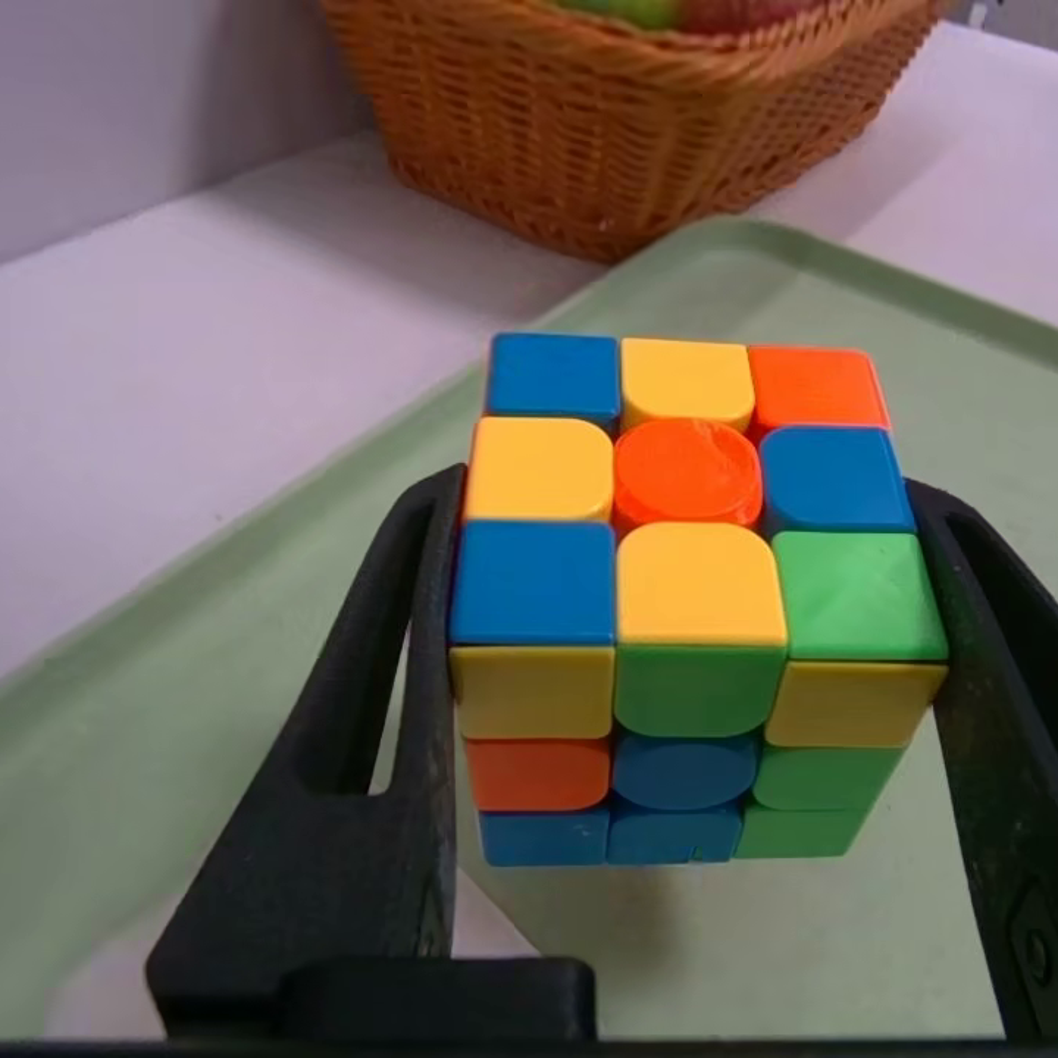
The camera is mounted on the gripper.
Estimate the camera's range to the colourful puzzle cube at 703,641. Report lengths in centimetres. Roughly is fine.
11 centimetres
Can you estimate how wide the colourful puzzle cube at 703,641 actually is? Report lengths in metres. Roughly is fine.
0.06 metres
